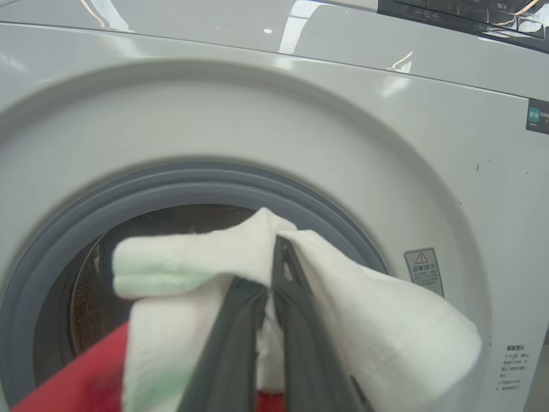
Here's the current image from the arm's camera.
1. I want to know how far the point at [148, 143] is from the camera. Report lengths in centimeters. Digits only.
17.4
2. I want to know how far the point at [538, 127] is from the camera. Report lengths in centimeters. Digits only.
20.6
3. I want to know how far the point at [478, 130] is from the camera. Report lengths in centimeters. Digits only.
19.8
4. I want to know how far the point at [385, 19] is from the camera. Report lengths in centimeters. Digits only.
17.7
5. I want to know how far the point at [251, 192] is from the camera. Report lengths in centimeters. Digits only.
18.6
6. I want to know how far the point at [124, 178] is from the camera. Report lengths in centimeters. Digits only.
17.7
